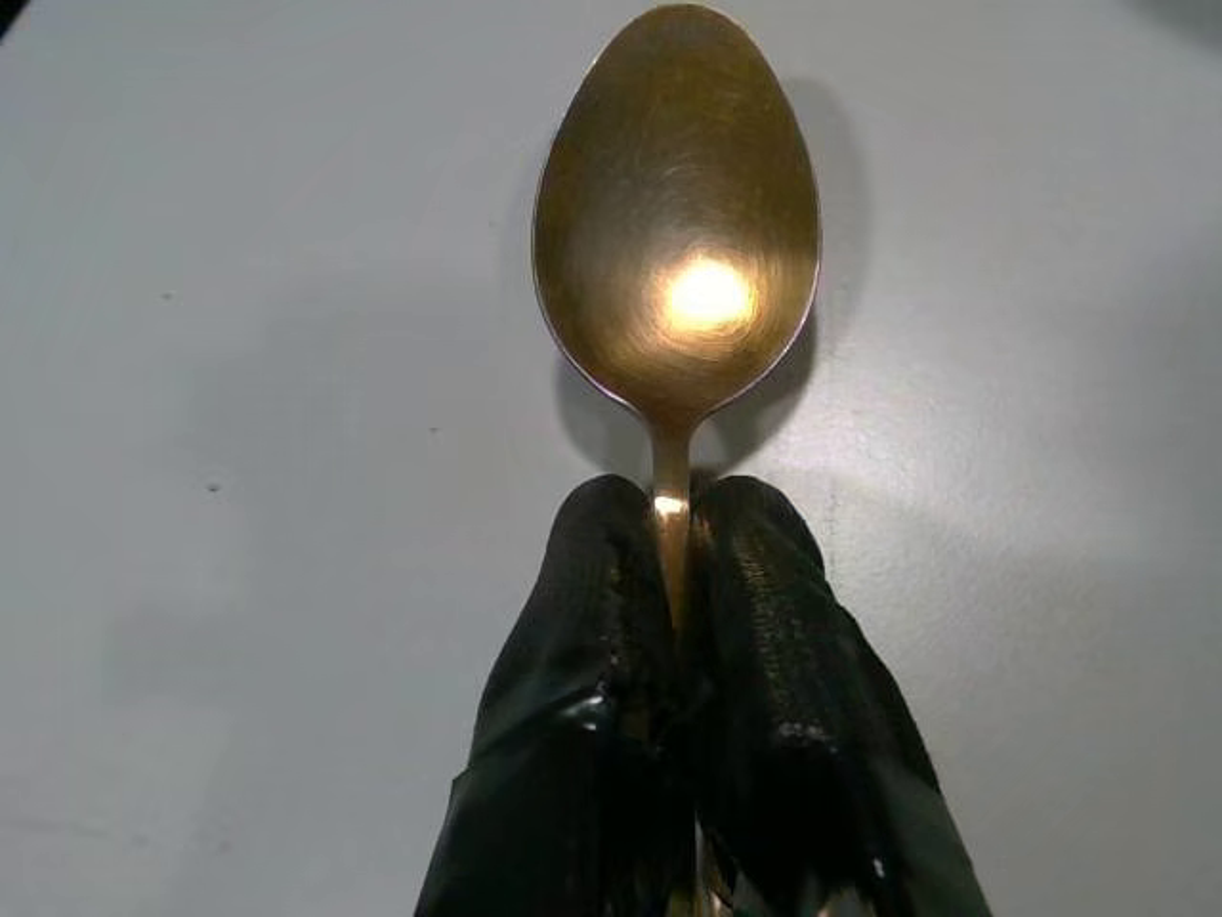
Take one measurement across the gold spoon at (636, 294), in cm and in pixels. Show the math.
Actual size ~ 3.9 cm
Endpoints: (531, 251), (782, 354)
Apparent size = sqrt((782 - 531)**2 + (354 - 251)**2) = 271 px
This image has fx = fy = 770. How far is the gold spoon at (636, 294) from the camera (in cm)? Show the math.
Depth = focal length * actual size / apparent size = 770 * 3.9 / 271 = 11.1 cm
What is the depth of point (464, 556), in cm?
11.8
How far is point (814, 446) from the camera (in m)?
0.11
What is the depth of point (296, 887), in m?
0.11
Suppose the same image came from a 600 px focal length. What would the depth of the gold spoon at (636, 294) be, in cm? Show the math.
Depth = focal length * actual size / apparent size = 600 * 3.9 / 271 = 8.6 cm
